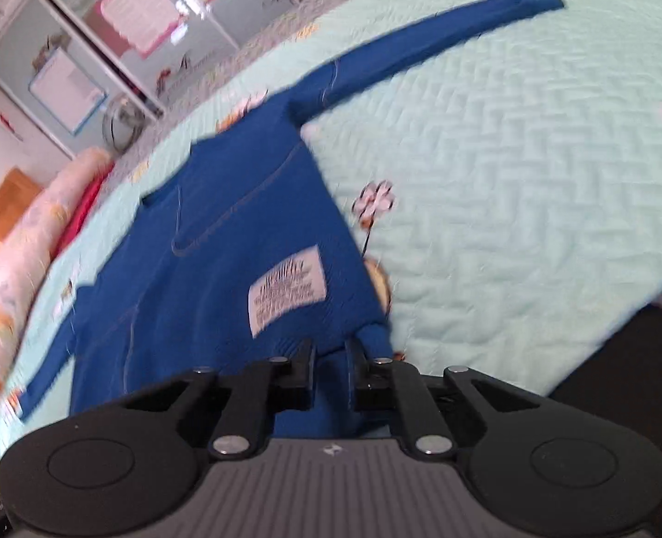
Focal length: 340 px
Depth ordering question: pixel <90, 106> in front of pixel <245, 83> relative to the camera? no
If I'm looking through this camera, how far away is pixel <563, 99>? 17.1 cm
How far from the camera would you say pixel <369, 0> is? 60.8 cm
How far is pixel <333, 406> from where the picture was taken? 13.3 cm
